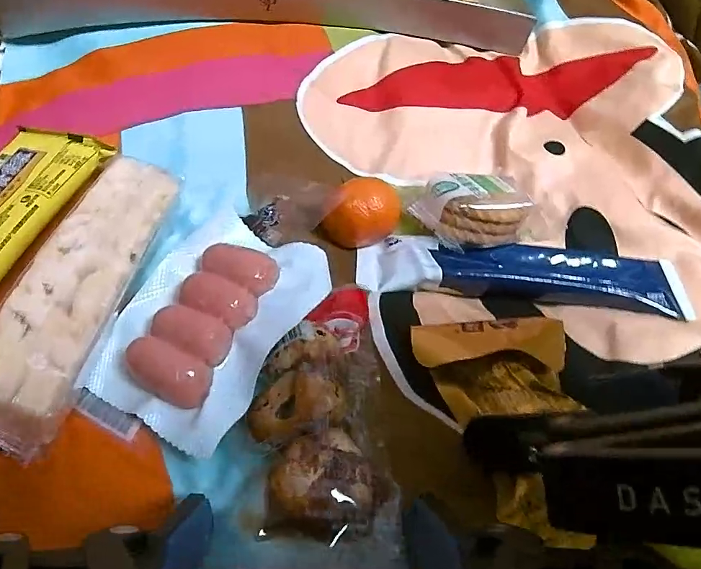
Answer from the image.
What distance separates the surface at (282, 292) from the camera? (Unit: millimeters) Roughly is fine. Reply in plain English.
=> Around 192 millimetres.
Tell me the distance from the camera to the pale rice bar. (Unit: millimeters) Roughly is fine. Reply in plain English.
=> 160 millimetres from the camera.
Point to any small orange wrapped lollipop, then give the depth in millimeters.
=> I can't see the small orange wrapped lollipop here.
